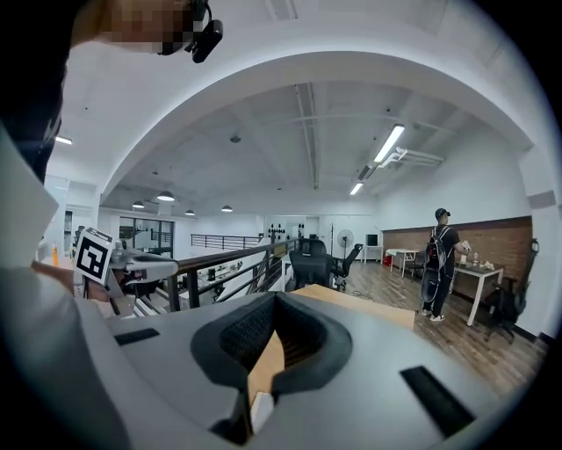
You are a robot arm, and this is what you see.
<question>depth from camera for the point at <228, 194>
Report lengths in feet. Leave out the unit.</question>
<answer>18.9</answer>
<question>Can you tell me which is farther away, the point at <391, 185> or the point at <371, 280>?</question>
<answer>point at <391, 185></answer>
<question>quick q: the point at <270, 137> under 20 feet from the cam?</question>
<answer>yes</answer>
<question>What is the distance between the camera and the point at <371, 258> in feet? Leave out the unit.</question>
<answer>16.0</answer>
